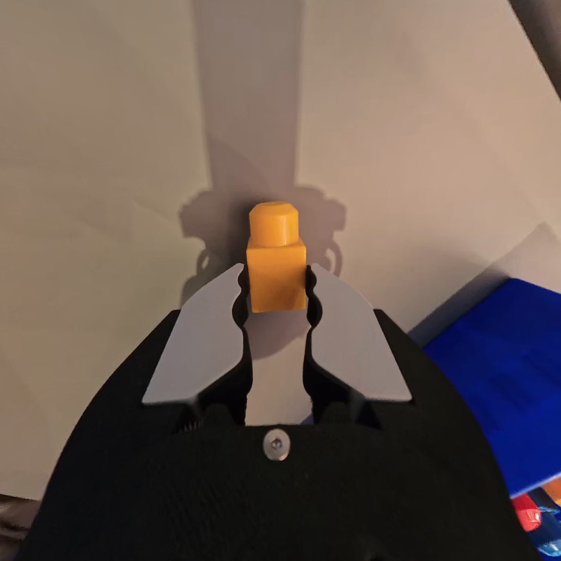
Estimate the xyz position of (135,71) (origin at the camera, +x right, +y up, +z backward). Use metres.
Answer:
(-0.069, 0.099, -0.112)

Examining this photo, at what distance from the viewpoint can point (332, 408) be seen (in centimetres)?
6.0

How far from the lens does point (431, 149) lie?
0.14 meters

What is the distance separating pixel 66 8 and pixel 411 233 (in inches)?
8.21

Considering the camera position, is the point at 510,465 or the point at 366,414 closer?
the point at 366,414

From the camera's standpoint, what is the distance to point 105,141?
12.3 cm

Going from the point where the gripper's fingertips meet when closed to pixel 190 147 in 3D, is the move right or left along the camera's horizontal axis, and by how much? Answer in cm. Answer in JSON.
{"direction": "left", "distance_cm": 4.7}

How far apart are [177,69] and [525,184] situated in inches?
8.40

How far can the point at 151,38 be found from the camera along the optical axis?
0.11 metres

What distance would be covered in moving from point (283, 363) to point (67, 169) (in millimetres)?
196

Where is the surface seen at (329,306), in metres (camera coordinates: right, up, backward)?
(0.020, -0.011, -0.096)

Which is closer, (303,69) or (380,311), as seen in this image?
(380,311)

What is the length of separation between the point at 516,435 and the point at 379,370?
0.13 m

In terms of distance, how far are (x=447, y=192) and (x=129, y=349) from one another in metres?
0.26

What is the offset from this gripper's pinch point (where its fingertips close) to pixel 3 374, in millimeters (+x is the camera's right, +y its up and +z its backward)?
(-220, -82, -43)

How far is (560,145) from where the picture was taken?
0.464ft

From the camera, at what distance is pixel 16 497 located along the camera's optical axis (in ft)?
0.94

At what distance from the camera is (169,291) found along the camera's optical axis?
167 millimetres

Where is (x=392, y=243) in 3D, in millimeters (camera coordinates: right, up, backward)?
(77, 26, -163)

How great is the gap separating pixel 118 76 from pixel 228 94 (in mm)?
51

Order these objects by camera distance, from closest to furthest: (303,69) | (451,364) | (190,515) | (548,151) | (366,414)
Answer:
(190,515)
(366,414)
(303,69)
(548,151)
(451,364)

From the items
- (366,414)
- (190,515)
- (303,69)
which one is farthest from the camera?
(303,69)

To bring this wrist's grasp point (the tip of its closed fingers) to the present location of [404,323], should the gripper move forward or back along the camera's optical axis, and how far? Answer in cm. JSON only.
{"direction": "forward", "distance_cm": 5.1}

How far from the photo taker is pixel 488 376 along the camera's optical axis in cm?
15.6

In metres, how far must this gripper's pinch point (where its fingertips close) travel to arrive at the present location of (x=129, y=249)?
0.10

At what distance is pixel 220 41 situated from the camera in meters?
0.11

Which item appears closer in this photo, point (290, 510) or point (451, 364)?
point (290, 510)
